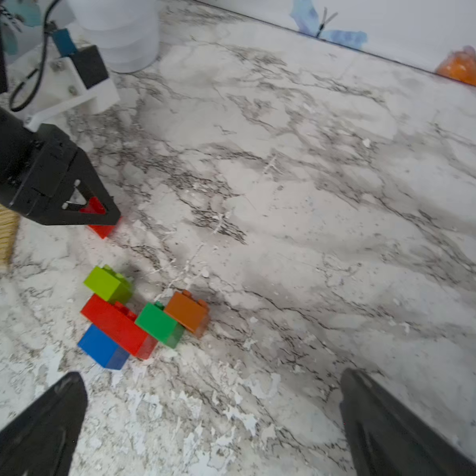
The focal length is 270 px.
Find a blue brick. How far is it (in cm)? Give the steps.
Position in the image: (108, 354)
Edges: (84, 334), (122, 365)
Apparent size = sqrt((122 - 84)**2 + (365 - 334)**2) = 49 px
Physical size ~ 4.1 cm
Depth = focal length * physical size / apparent size = 270 * 4.1 / 49 = 22.6 cm
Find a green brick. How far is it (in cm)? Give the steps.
Position in the image: (108, 283)
Edges: (91, 272), (129, 299)
Apparent size = sqrt((129 - 91)**2 + (299 - 272)**2) = 47 px
Physical size ~ 4.1 cm
Depth = focal length * physical size / apparent size = 270 * 4.1 / 47 = 23.6 cm
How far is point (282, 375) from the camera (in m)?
0.218
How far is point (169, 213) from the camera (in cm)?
30.2
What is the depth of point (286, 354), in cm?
22.4
